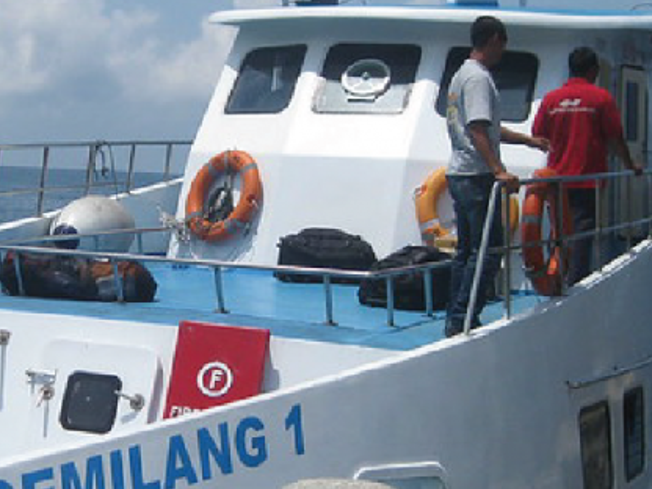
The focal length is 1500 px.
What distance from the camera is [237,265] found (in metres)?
7.15

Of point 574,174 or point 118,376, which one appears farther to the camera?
point 574,174

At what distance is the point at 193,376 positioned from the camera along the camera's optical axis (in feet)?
24.2

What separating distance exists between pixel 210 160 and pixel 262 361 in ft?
13.7

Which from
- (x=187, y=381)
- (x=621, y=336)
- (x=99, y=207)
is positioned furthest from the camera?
(x=99, y=207)

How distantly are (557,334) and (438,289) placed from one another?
62.9 inches

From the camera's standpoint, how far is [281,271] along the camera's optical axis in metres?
7.27

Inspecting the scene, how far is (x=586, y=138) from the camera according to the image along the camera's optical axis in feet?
30.9

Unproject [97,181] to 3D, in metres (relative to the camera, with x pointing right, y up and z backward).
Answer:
(-1.84, 0.52, -12.08)

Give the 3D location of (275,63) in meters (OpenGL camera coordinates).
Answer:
(-0.40, 1.40, -11.77)

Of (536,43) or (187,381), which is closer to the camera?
(187,381)

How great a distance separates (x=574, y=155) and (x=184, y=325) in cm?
314

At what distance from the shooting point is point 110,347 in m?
7.59

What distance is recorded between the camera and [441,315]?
28.9ft

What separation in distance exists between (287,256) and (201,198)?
1382mm

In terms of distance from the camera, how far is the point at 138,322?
765 centimetres

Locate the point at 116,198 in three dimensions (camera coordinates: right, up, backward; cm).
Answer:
(-165, 37, -1180)

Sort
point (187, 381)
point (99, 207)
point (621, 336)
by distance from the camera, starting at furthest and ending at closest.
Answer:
point (99, 207), point (621, 336), point (187, 381)

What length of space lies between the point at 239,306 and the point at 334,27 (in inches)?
128

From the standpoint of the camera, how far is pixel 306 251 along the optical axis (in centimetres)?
986

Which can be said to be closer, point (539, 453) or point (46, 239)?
point (539, 453)

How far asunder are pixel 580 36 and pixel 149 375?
16.0ft

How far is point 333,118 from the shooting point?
443 inches
